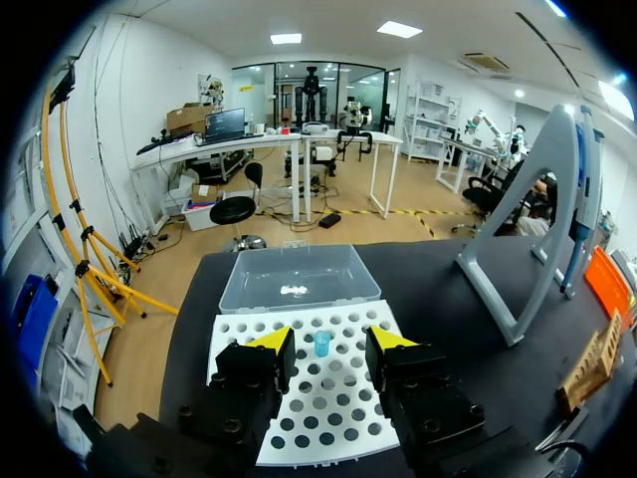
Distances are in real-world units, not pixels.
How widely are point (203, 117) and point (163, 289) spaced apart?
8.362 ft

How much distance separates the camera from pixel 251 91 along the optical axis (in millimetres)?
3902

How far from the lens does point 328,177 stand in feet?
8.91

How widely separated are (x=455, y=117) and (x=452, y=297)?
16.705 ft

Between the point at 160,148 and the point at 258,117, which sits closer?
the point at 160,148

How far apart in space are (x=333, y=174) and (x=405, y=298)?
2808 millimetres

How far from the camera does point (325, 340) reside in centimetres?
11.1

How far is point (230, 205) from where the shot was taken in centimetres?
126.8

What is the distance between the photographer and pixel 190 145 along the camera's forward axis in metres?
1.25

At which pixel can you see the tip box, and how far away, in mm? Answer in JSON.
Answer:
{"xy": [298, 423], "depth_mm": 82}

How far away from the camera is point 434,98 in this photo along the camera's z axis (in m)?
3.18

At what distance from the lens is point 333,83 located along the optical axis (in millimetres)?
4033

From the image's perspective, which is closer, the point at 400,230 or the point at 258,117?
the point at 400,230

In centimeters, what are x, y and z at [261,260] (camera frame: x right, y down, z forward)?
(-7.9, 1.3, 23.7)

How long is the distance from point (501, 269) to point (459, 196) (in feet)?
9.52

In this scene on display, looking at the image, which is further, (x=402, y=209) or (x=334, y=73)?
(x=334, y=73)

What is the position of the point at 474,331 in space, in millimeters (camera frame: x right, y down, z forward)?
(173, 98, 196)

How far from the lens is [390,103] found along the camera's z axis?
427.5 centimetres
